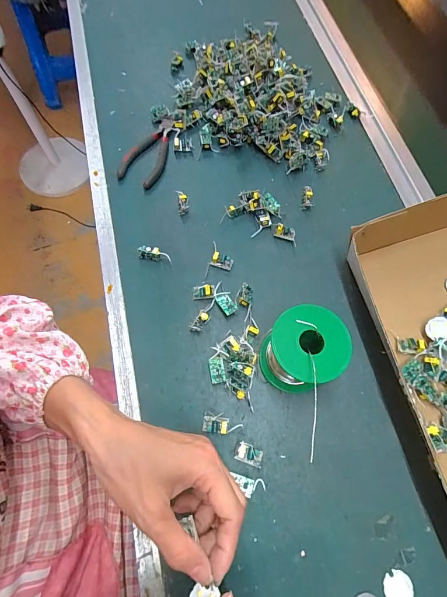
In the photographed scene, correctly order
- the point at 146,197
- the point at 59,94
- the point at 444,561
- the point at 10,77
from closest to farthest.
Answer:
the point at 444,561 < the point at 146,197 < the point at 10,77 < the point at 59,94

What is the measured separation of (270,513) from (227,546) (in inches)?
3.47

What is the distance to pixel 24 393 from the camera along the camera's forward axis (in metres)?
0.27

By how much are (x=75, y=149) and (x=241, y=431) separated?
132.2 cm

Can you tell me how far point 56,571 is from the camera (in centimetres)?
34.1

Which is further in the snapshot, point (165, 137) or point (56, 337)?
point (165, 137)

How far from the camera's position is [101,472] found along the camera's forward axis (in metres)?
0.23

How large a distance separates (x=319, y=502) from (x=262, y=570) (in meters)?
0.07

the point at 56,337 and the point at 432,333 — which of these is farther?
the point at 432,333

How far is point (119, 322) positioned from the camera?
358 mm

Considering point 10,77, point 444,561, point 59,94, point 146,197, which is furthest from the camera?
point 59,94

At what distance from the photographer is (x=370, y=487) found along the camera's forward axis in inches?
12.11

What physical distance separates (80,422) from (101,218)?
0.25 m

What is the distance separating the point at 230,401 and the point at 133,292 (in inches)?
6.29

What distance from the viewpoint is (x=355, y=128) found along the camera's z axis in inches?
18.75

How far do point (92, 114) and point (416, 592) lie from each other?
25.34 inches

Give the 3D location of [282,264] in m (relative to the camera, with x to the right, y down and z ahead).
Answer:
(0.070, -0.040, 0.398)

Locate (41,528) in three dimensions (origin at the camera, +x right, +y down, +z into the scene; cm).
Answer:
(-18.1, 22.9, 33.1)

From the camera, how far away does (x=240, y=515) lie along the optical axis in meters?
0.23

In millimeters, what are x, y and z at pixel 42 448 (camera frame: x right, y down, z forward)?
(-201, 166, 369)

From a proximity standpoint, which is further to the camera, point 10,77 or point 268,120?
point 10,77

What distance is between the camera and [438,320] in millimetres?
338

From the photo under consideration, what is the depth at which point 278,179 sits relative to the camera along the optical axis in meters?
0.44
